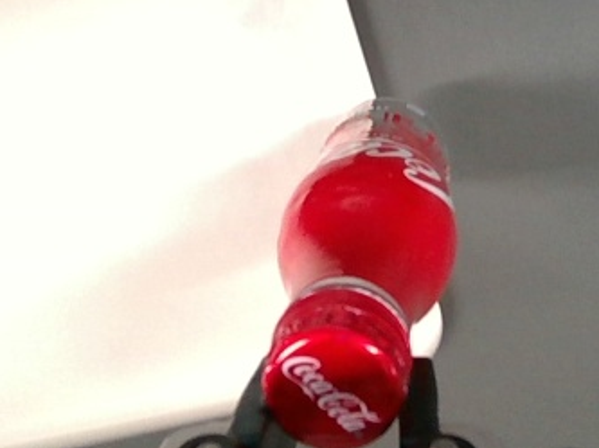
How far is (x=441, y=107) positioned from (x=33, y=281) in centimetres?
25.3

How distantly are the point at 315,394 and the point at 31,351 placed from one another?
35.0 cm

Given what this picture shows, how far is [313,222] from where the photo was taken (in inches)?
6.93

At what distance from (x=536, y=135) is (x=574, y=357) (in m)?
0.132

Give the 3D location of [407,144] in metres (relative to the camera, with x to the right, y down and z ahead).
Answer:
(0.034, -0.025, 0.215)

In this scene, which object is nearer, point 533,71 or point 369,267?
point 369,267

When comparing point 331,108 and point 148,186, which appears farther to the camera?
point 148,186

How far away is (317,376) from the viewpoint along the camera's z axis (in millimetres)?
130

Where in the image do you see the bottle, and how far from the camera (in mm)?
(367, 222), 172 mm

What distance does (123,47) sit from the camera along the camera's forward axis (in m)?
0.360

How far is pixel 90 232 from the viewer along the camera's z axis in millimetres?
403

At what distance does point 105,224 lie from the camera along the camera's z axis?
399mm

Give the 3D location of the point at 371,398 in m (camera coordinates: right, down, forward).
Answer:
(0.013, 0.032, 0.129)

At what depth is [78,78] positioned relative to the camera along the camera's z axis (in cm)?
37.1

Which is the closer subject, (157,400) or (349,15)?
(349,15)

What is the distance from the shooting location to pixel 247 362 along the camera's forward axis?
41.7 centimetres

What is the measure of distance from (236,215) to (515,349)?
173 millimetres

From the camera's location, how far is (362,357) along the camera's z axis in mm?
127
